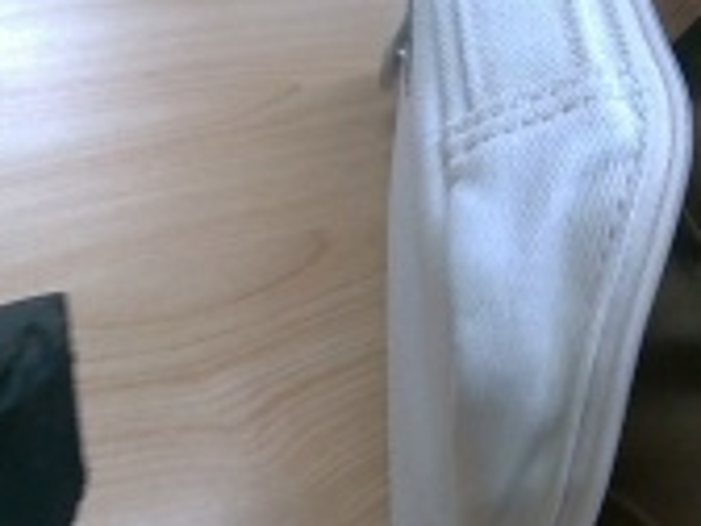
The surface at (56, 503) closer than 200 millimetres to the lens?
yes

Compute the norm of the vector from the surface at (506, 415) to the surface at (98, 164).
roughly 159 millimetres

What's the distance to the surface at (506, 415) from the camera position?
roughly 129 millimetres

Could you tell me how far apart the surface at (143, 135) and the surface at (431, 206) really are?
roughly 135 millimetres

nearer the camera? the surface at (152, 85) or the surface at (431, 206)
the surface at (431, 206)

Work out how far the surface at (586, 52) is from the camera's viewpoint.
roughly 139 millimetres

